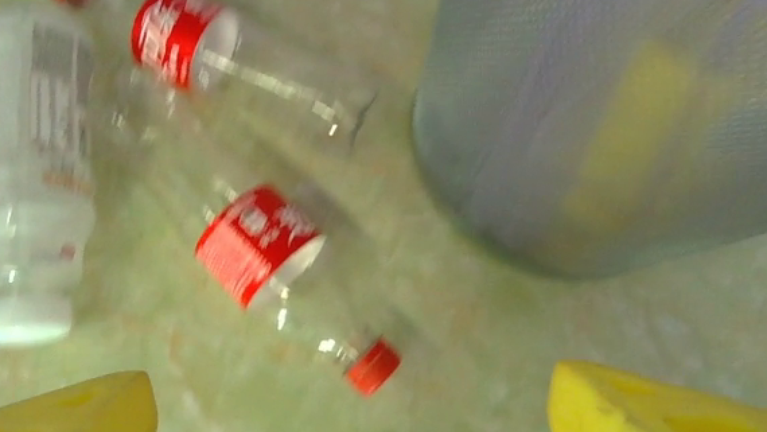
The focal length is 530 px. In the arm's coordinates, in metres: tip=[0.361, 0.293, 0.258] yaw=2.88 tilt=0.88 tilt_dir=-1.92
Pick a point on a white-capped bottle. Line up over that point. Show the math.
White-capped bottle: pixel (28, 217)
Going straight down, the gripper lands at: (310, 422)
Gap right in the image ≈ -0.153 m
Gap up in the image ≈ 0.100 m
Image right, in the arm's axes = (cos(yaw), sin(yaw)) = (cos(2.88), sin(2.88)) = (-0.966, 0.259)
Image up, in the arm's axes = (-sin(yaw), cos(yaw)) = (-0.259, -0.966)
Move = gap right × image right + gap up × image up = -0.153 × (-0.966, 0.259) + 0.100 × (-0.259, -0.966) = (0.122, -0.136) m
New position = tip + move = (0.361, 0.293) + (0.122, -0.136) = (0.483, 0.157) m
Distance to move = √(0.122² + (-0.136)²) = 0.183 m
Lined up before the move (within 0.02 m)? 0.183 ≥ 0.02, so no
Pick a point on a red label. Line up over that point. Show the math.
Red label: pixel (261, 230)
Going straight down, the gripper lands at: (310, 422)
Gap right in the image ≈ -0.029 m
Gap up in the image ≈ 0.095 m
Image right, in the arm's axes = (cos(yaw), sin(yaw)) = (cos(2.88), sin(2.88)) = (-0.966, 0.259)
Image up, in the arm's axes = (-sin(yaw), cos(yaw)) = (-0.259, -0.966)
Move = gap right × image right + gap up × image up = -0.029 × (-0.966, 0.259) + 0.095 × (-0.259, -0.966) = (0.003, -0.099) m
New position = tip + move = (0.361, 0.293) + (0.003, -0.099) = (0.364, 0.194) m
Distance to move = √(0.003² + (-0.099)²) = 0.099 m
Lined up before the move (within 0.02 m)? 0.099 ≥ 0.02, so no
